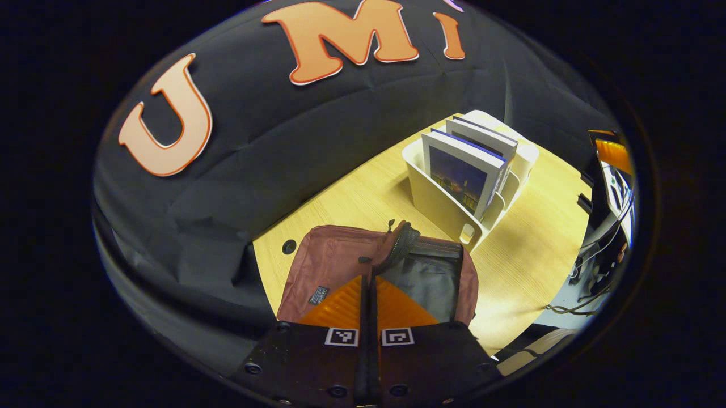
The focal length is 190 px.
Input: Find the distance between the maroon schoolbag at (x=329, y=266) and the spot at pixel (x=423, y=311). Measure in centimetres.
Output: 32.2 centimetres
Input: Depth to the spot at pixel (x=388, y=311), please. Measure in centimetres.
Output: 9.1 centimetres
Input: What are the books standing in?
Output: A white open holder
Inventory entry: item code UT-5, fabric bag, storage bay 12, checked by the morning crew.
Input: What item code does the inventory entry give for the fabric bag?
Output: The item code given is UT-5.
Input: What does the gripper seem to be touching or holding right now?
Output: Its fingers are at the dark red bag, seemingly by the zipper, though a firm grip isn't clear.
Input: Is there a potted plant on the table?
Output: No, there isn't.
